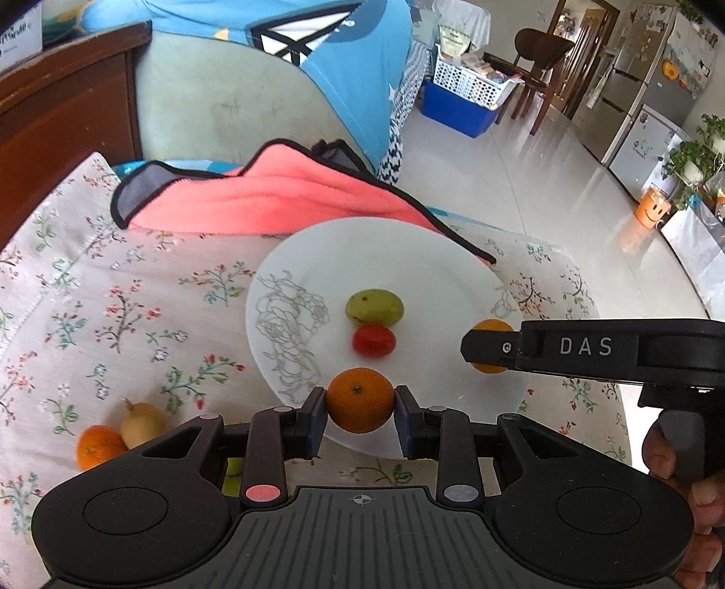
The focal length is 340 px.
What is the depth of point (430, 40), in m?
1.249
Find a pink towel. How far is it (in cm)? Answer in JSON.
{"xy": [272, 200], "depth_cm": 26.8}
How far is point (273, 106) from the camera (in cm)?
29.8
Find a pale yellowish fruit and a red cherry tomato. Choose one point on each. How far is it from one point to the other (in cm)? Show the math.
Pale yellowish fruit: at (142, 425), depth ~ 14.0 cm
Red cherry tomato: at (374, 341), depth ~ 20.6 cm
Difference in the image plane ~ 12.7 cm
Depth difference = 20.6 - 14.0 = 6.6 cm
Distance = sqrt(difference in the image plane**2 + depth difference**2) = sqrt(12.7**2 + 6.6**2) = 14.3 cm
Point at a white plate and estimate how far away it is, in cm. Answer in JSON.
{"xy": [453, 267], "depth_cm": 28.0}
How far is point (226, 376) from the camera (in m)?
0.188
